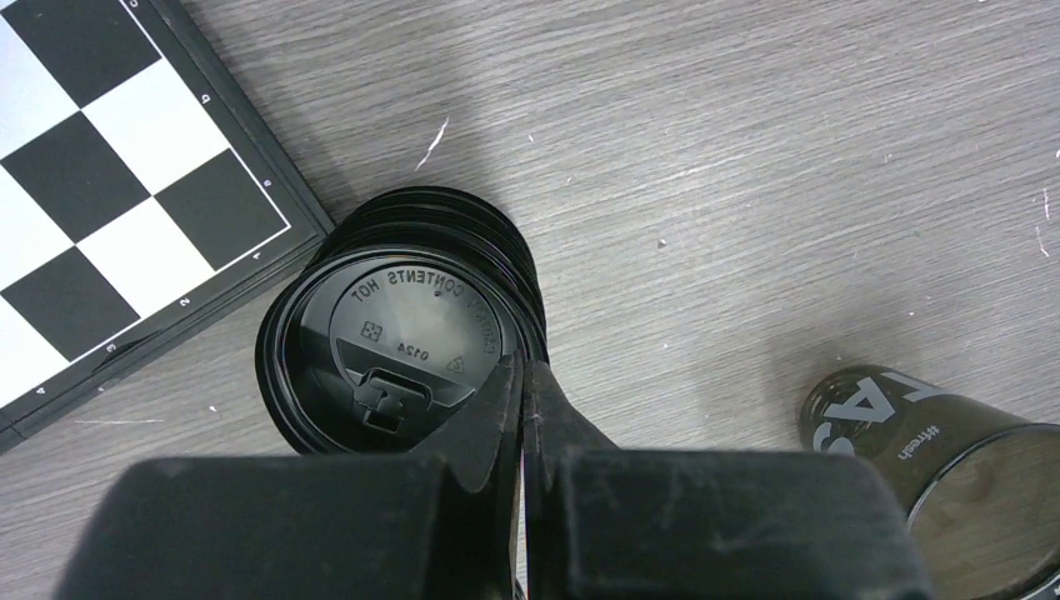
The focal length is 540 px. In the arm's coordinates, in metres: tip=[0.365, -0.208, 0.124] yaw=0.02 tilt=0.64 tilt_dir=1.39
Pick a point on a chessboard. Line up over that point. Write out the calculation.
Chessboard: at (164, 215)
Spot straight below the gripper: (508, 332)
Offset right in the picture ≈ -0.126 m
Offset up in the picture ≈ 0.038 m
Picture right, in the arm's axes = (cos(yaw), sin(yaw)) = (cos(0.02), sin(0.02)) = (1.000, 0.020)
Picture up, in the arm's axes = (-sin(yaw), cos(yaw)) = (-0.020, 1.000)
Move = offset right × picture right + offset up × picture up = -0.126 × (1.000, 0.020) + 0.038 × (-0.020, 1.000) = (-0.127, 0.035) m
Target = tip + move = (0.365, -0.208) + (-0.127, 0.035) = (0.238, -0.173) m
Distance to move = √((-0.127)² + 0.035²) = 0.132 m
Lined up already (within 0.02 m)? 0.132 ≥ 0.02, so no
